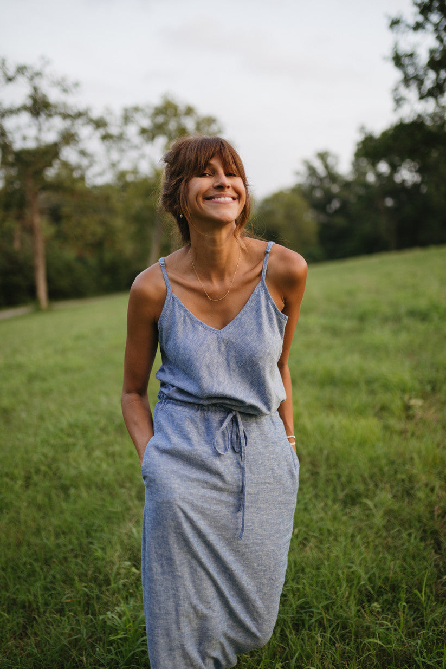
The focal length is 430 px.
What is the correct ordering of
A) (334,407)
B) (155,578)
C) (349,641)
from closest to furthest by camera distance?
1. (155,578)
2. (349,641)
3. (334,407)

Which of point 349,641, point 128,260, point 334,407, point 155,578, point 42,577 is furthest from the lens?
point 128,260

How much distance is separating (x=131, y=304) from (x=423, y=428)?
117 inches

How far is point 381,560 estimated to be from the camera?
2418mm

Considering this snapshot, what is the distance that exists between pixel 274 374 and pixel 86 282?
126 feet

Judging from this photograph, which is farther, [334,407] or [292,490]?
[334,407]

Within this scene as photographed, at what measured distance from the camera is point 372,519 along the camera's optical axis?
2.72 meters

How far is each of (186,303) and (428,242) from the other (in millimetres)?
44901

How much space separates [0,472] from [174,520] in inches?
116

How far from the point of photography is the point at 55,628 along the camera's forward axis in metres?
2.17

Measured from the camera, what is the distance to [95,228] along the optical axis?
23.4 meters

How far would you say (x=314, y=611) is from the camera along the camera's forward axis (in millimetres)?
2127

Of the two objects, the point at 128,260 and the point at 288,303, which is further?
the point at 128,260

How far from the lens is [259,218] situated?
98.3 inches

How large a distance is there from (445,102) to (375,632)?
12.7 m

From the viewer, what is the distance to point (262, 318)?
1.70m

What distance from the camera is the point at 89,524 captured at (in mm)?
2949

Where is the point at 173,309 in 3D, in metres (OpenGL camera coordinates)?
(-0.20, 0.10, -1.70)

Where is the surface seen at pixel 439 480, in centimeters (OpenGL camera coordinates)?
(150, -101, -301)

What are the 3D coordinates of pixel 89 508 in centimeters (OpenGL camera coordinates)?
(-96, -125, -310)

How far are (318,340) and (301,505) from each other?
430cm

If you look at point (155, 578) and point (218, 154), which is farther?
point (218, 154)

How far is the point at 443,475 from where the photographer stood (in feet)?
10.00
